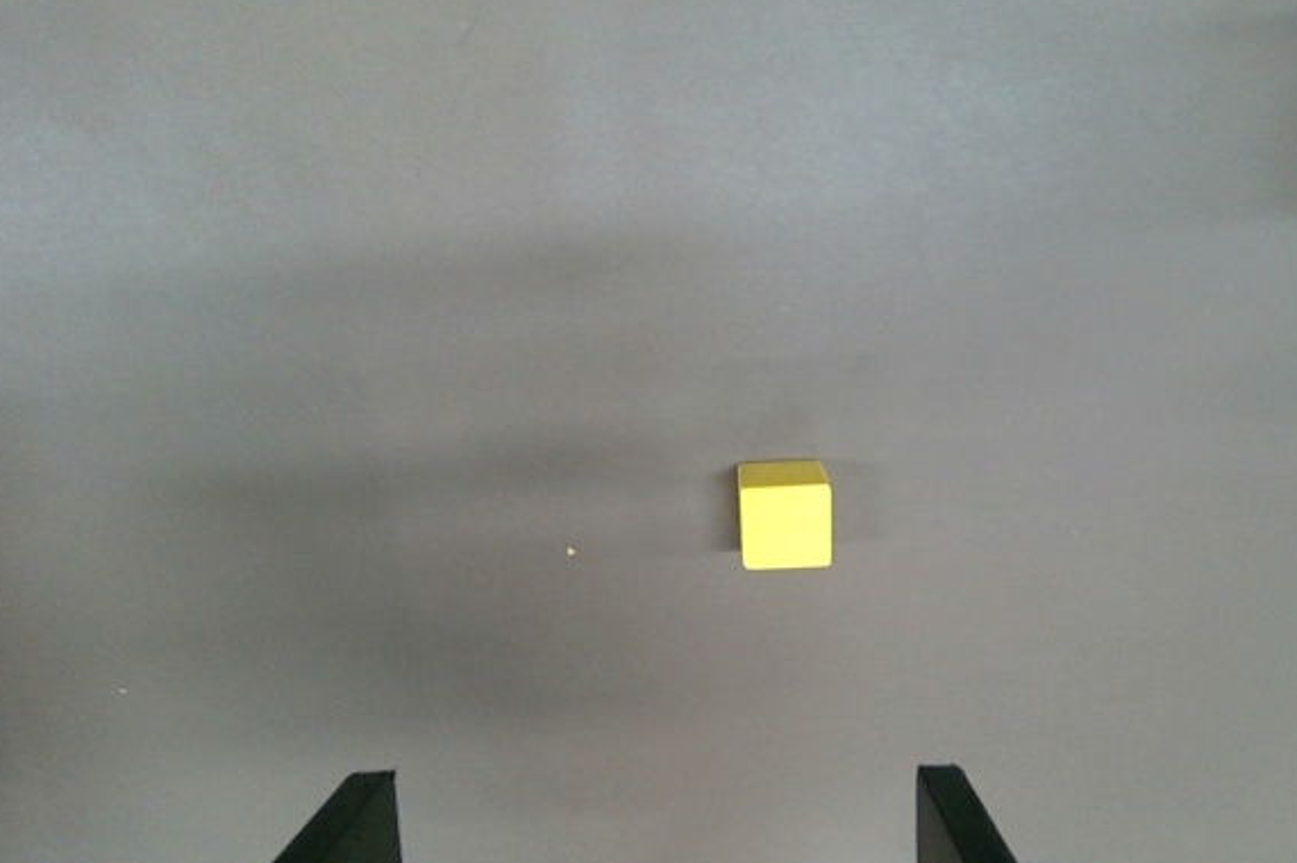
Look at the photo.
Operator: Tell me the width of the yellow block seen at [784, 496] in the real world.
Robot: 0.049m
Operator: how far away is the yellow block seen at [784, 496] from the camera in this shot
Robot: 0.484m
